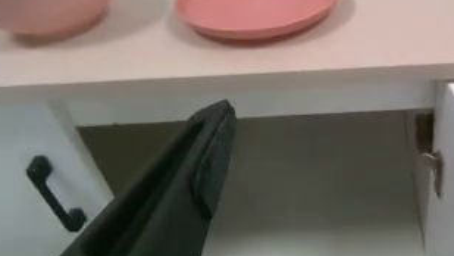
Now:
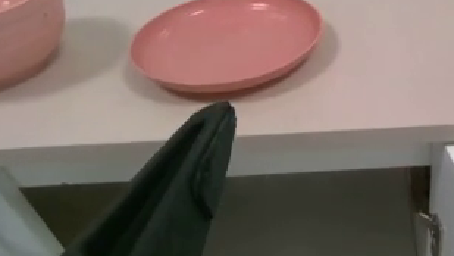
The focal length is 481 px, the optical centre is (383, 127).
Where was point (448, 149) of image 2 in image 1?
[451, 86]
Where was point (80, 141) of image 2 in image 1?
[137, 77]
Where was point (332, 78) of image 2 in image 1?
[349, 30]
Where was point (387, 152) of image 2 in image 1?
[397, 89]
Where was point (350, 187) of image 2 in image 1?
[356, 152]
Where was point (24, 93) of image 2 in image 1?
[82, 42]
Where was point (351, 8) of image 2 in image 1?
out of view
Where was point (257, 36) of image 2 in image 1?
out of view
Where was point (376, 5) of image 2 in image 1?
out of view
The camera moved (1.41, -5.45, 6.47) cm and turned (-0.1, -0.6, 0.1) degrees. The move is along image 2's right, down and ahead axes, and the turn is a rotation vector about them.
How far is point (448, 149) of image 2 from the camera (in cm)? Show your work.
Same point in image 1: (451, 86)
Lens distortion: small
Corrected for the turn = (451, 86) rotated by (0.1, 0.6, -0.1) degrees = (456, 85)
Disparity in y = 85 - 149 = -64 px
Pixels from centre = 85 - 127 = -42 px
Depth = (focal length · move down - pixels from centre · move ahead) / disparity = (481 · (-5.45) - (-42) · 6.47) / (-64) = (-2621.45 - (-271.74)) / (-64) = -2349.71 / (-64) = 36.7 cm
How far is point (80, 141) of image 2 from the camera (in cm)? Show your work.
Same point in image 1: (137, 77)
Lens distortion: small
Corrected for the turn = (137, 77) rotated by (0.1, 0.6, -0.1) degrees = (143, 77)
Disparity in y = 77 - 141 = -64 px
Pixels from centre = 77 - 127 = -50 px
Depth = (focal length · move down - pixels from centre · move ahead) / disparity = (481 · (-5.45) - (-50) · 6.47) / (-64) = (-2621.45 - (-323.5)) / (-64) = -2297.95 / (-64) = 35.9 cm
